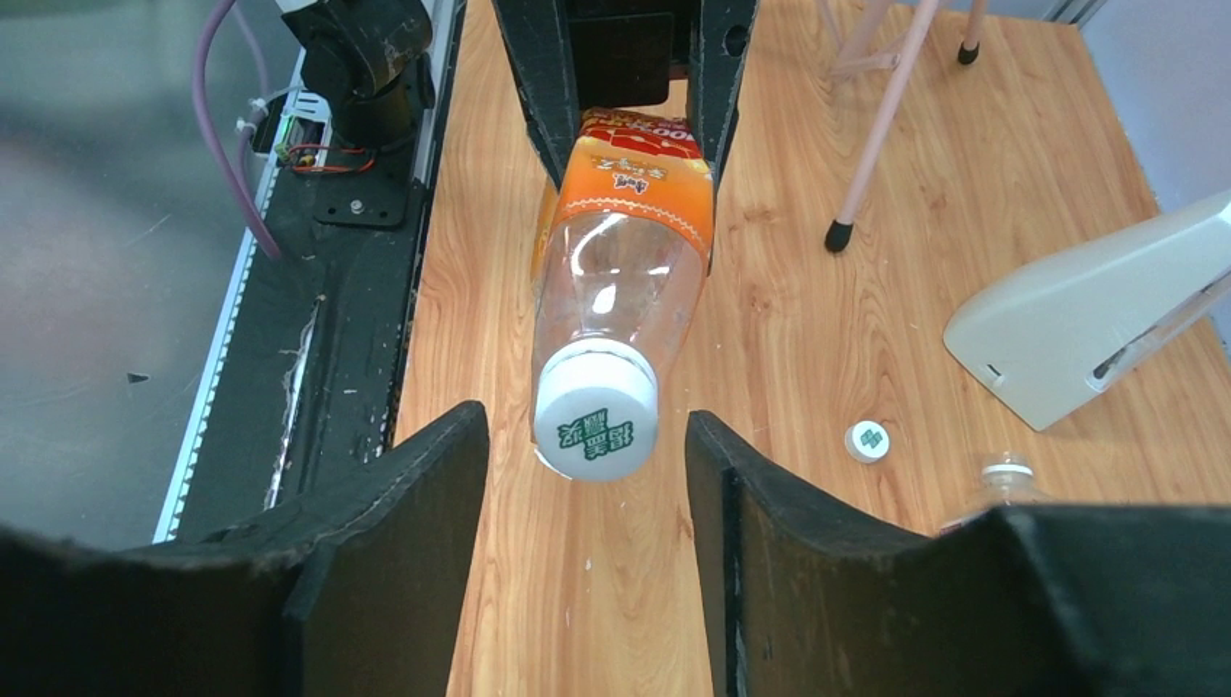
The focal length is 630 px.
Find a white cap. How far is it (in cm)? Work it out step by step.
Pixel: (595, 405)
Opposite edges: (595, 339), (595, 479)
Size in the image = 479 - 339 = 140 px
Physical size: about 3.4 cm
Depth = focal length * physical size / size in the image = 630 * 3.4 / 140 = 15.3 cm
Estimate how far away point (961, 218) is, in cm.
58.2
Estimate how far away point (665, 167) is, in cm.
19.1
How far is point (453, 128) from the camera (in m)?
0.553
